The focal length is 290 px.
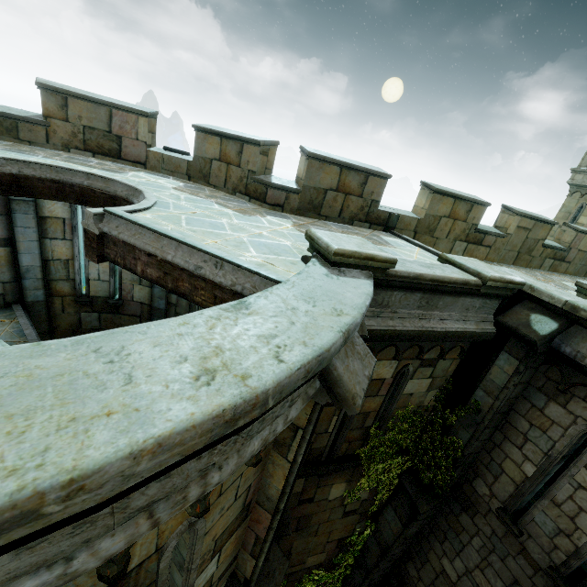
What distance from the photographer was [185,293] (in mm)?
3455

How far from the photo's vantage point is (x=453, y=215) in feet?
29.3

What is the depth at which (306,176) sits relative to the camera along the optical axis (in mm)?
6949

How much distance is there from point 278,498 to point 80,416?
313 cm

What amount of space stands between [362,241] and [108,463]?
3.84m

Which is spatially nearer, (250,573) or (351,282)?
(351,282)

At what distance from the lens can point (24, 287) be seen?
27.5 ft

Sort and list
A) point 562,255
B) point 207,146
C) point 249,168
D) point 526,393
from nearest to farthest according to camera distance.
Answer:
point 526,393 < point 249,168 < point 207,146 < point 562,255

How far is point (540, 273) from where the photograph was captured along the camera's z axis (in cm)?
1070

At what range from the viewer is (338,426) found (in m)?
6.17

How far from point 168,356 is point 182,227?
117 inches

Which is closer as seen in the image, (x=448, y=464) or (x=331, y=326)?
(x=331, y=326)

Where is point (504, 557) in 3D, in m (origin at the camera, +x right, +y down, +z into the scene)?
(4.08, 5.09, 5.67)

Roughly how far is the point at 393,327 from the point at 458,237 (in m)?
6.45

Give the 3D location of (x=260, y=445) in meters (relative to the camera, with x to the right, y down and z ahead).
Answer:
(-0.23, 1.05, 2.02)

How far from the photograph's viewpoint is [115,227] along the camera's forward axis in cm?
366

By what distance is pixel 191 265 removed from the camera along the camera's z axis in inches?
127

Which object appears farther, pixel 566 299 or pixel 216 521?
pixel 566 299

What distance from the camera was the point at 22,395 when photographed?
114 centimetres

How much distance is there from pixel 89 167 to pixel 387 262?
6811mm

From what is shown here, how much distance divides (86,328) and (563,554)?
42.6 ft

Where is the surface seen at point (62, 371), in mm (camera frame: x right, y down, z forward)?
(-1011, 340, 1286)

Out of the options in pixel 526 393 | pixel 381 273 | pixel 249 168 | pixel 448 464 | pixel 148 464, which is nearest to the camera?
pixel 148 464
